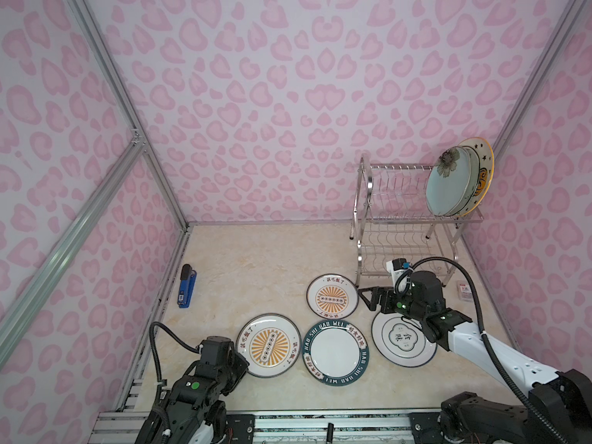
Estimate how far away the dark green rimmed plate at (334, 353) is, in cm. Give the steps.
Actual size ≈ 20.1 cm
Endpoints: (301, 353), (368, 353)
Size in the image = 368 - 301 = 67 px
Focal length ≈ 290 px
Distance = focal length × actual size / size in the image = 290 × 20.1 / 67 = 87.0 cm
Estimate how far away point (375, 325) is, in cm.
92.0
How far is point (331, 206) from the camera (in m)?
1.210
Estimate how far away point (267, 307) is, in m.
0.985
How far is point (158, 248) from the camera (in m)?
1.095
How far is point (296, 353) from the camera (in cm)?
86.2
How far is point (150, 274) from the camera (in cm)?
104.5
